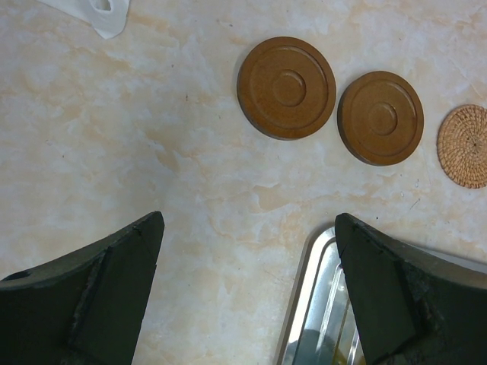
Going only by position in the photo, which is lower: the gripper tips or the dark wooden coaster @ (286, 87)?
the gripper tips
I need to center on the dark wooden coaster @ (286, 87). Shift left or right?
right
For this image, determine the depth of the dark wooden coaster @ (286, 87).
317 mm
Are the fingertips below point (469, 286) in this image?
no
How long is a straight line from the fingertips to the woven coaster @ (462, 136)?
360 mm
